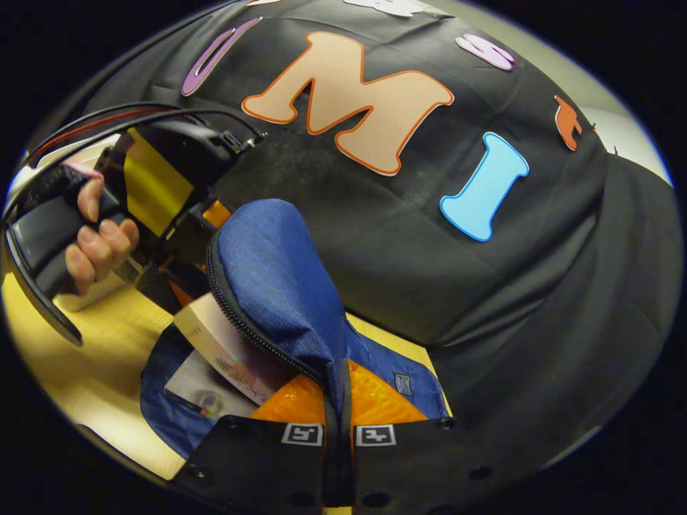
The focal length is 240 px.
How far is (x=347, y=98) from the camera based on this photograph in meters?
0.348

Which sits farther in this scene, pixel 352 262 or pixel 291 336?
pixel 352 262

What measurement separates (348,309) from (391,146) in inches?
17.20

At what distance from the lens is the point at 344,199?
45.6 cm

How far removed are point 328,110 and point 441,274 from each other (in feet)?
1.596

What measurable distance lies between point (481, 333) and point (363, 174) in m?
0.634

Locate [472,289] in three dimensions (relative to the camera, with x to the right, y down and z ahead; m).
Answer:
(0.344, 0.094, 0.534)

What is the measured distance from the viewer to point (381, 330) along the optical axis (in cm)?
57.6

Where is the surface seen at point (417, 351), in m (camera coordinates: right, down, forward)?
(0.212, 0.303, 0.576)

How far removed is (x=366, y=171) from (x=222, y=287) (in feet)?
1.348

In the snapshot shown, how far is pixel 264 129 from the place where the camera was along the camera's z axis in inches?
15.27

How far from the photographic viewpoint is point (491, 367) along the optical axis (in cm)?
64.6

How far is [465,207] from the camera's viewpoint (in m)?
0.457

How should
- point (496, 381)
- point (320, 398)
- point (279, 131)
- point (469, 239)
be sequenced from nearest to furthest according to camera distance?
point (320, 398) → point (279, 131) → point (469, 239) → point (496, 381)

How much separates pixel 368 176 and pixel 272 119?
247 millimetres

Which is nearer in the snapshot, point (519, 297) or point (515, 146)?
point (515, 146)

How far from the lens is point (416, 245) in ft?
1.614

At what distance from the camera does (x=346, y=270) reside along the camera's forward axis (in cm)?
51.6

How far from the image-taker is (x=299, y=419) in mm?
71

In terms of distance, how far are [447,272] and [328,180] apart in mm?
366

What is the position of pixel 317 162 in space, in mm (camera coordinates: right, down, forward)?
(-53, -218, 425)

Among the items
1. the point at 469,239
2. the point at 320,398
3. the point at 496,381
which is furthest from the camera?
the point at 496,381

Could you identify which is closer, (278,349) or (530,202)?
(278,349)
